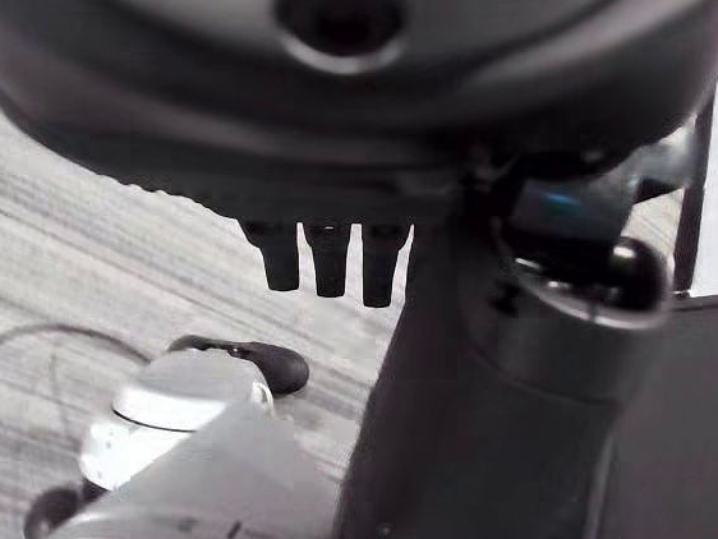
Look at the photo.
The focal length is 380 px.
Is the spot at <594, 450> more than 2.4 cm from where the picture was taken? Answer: Yes.
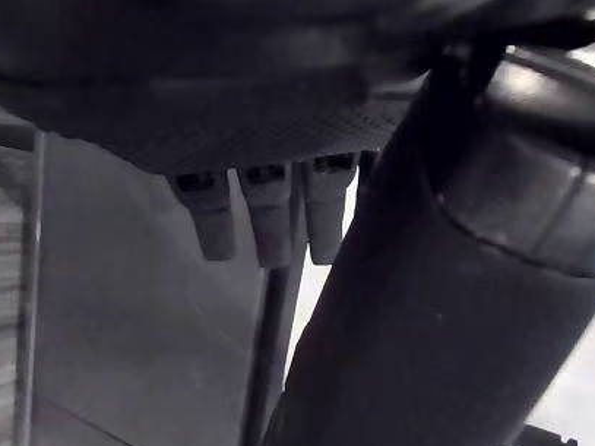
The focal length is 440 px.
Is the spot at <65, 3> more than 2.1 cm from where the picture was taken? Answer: Yes.
